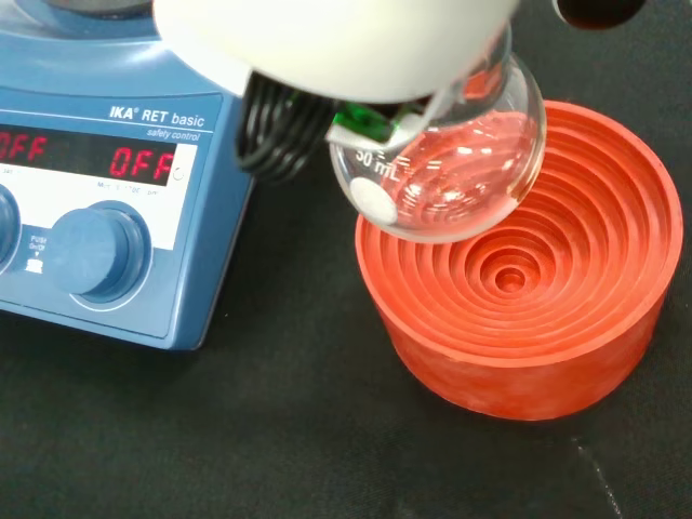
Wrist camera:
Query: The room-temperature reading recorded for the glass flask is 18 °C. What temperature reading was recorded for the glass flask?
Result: The temperature reading recorded for the glass flask was 18 °C.
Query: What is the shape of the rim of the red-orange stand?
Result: Circular
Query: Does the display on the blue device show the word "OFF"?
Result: Yes, the display shows the word "OFF" in red characters.
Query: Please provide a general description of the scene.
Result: A clear glass flask is positioned above a red-orange stand with concentric stepped rings, beneath a white gripper component. A blue IKA laboratory device with knobs and a digital display stands to the left. Both the stand and the device rest on a dark surface.
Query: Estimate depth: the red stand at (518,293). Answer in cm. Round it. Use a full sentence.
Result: The image puts the red stand at (518,293) at a depth of 22 cm.
